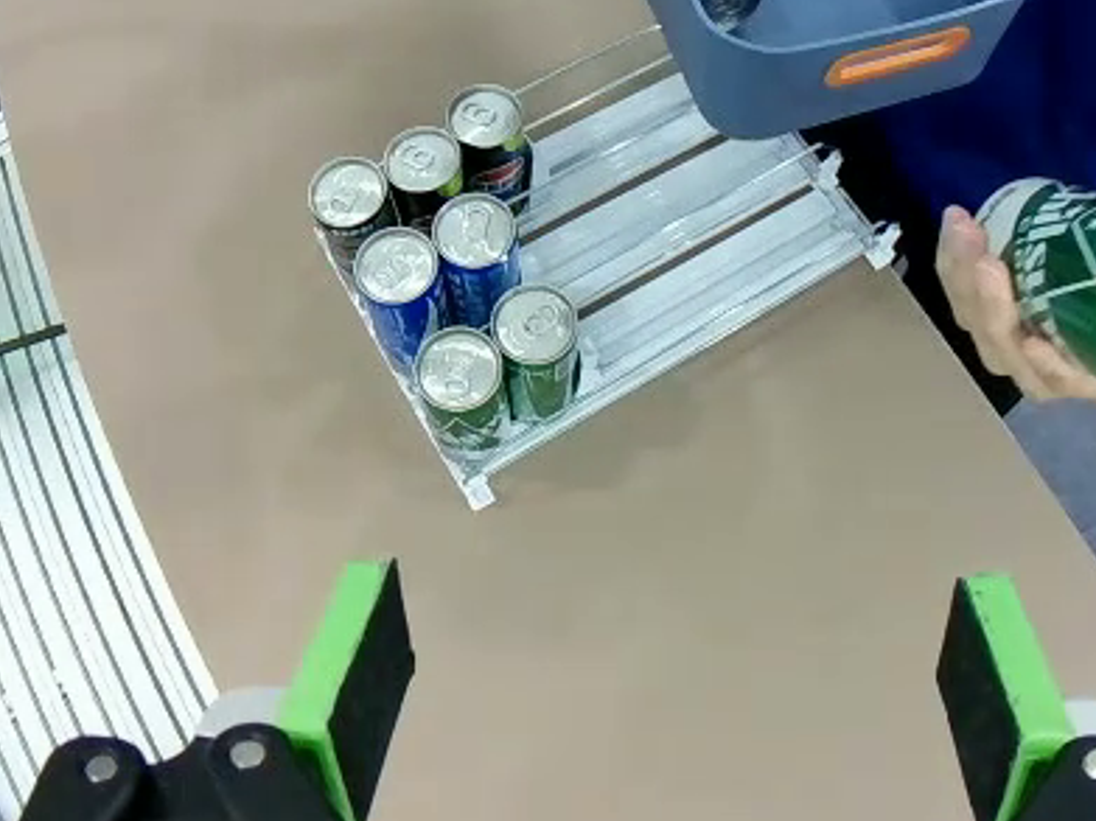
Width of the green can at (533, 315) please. My estimate is 1.7 inches.
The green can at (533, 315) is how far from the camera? The depth is 23.3 inches.
